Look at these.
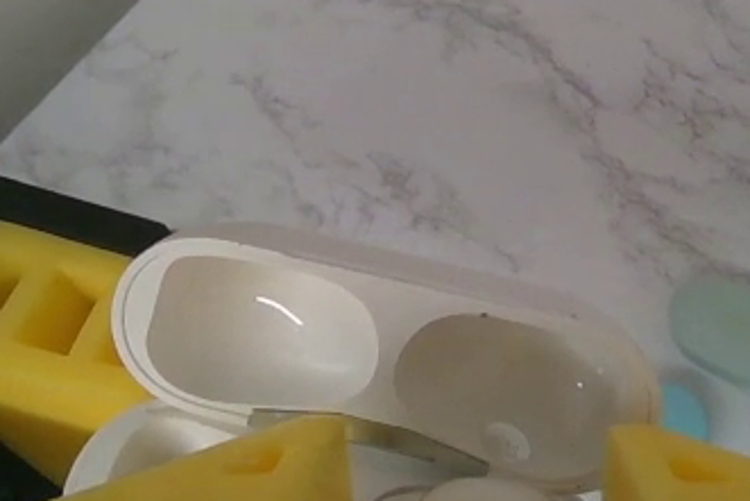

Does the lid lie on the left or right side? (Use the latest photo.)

Left.

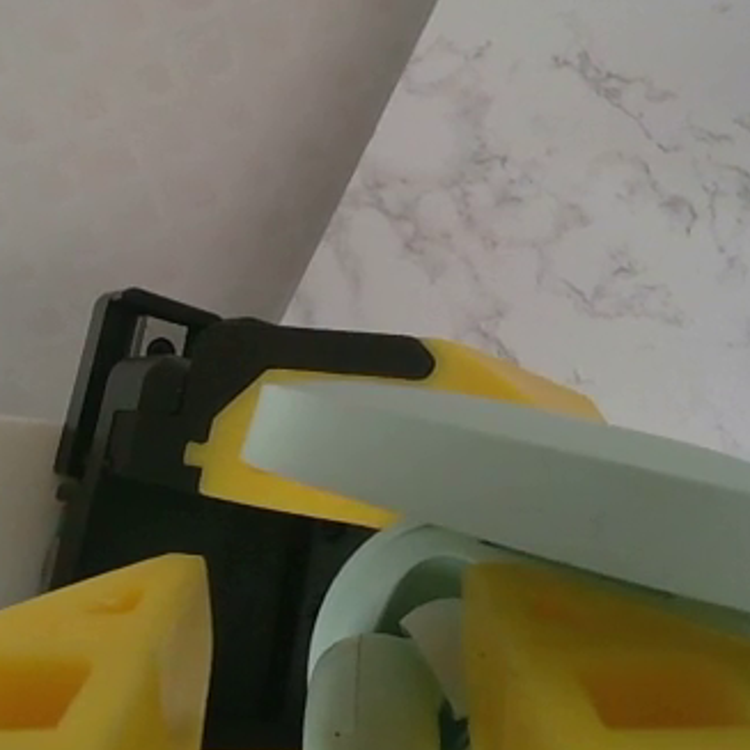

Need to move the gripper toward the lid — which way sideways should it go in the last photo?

Right.

